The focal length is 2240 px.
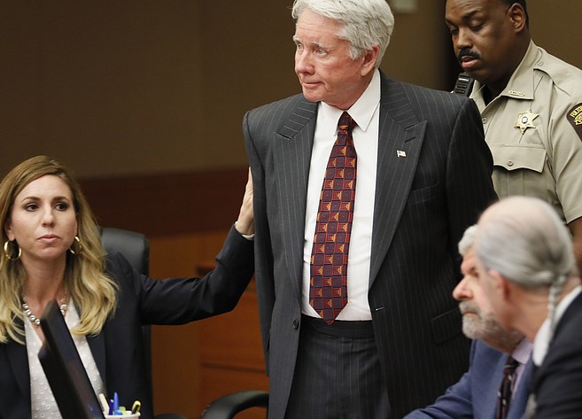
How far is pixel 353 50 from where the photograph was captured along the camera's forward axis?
549 cm

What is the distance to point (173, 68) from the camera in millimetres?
11543

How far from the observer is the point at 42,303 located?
20.6 ft

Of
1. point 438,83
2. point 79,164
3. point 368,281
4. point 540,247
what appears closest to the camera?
point 540,247

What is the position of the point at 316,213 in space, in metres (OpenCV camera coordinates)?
(0.06, 0.01, 5.58)

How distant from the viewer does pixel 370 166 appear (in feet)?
18.4

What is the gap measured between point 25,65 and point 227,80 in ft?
6.51

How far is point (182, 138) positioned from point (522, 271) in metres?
8.00

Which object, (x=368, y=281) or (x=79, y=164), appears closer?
(x=368, y=281)

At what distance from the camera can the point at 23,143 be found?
1030 centimetres

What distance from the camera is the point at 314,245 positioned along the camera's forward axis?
5.51 metres

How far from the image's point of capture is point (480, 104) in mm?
6537

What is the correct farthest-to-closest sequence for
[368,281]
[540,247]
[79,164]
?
[79,164], [368,281], [540,247]

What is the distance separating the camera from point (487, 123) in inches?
253

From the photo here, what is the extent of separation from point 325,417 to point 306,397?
0.08 metres

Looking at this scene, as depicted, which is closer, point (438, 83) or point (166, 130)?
point (166, 130)

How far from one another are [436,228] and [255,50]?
6756 millimetres

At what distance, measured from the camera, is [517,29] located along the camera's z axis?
6.30 meters

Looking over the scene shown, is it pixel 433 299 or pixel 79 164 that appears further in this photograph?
pixel 79 164

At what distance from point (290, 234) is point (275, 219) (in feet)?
0.39

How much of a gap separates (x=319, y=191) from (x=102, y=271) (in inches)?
41.8

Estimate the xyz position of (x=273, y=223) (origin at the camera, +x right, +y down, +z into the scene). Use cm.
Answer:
(-5, 4, 572)

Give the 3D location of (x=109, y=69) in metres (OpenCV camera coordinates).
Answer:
(-0.89, -0.69, 10.97)
